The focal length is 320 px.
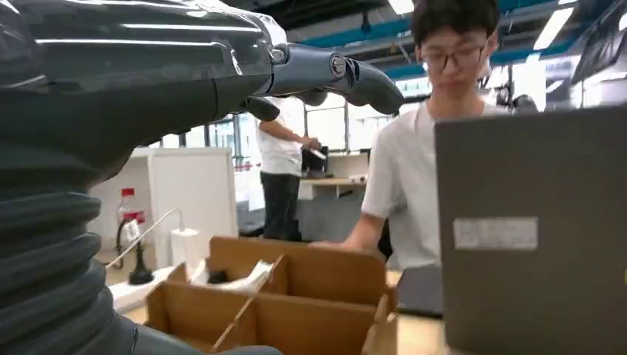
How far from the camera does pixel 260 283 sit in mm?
246

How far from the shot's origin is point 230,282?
0.937 feet

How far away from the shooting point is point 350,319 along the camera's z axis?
0.212 meters

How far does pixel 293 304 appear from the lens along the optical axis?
0.225 m
